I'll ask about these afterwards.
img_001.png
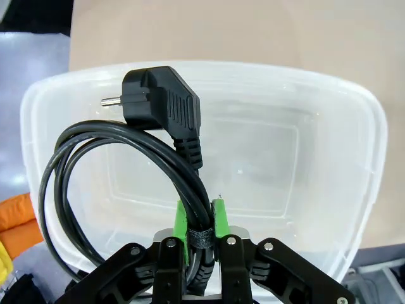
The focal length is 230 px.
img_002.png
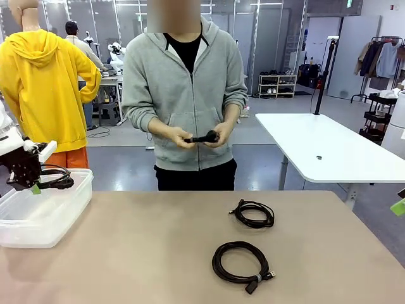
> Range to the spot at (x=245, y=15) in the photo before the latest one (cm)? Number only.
22.9
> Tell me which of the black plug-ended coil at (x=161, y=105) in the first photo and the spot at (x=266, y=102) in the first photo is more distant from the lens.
spot at (x=266, y=102) in the first photo
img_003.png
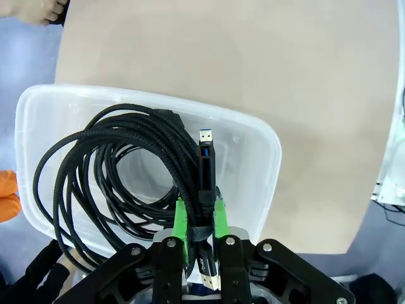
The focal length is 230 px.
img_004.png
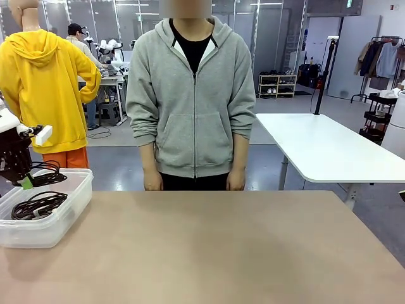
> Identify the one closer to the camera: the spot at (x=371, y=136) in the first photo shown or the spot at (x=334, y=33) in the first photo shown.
spot at (x=371, y=136) in the first photo shown
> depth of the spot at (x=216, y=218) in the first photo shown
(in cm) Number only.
12.8
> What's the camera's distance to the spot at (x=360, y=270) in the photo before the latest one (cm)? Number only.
144.9
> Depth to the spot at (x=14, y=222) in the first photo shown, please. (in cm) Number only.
86.9
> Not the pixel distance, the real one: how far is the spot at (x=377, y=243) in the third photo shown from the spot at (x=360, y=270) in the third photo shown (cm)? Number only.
29.4
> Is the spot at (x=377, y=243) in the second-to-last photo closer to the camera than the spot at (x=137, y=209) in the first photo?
No
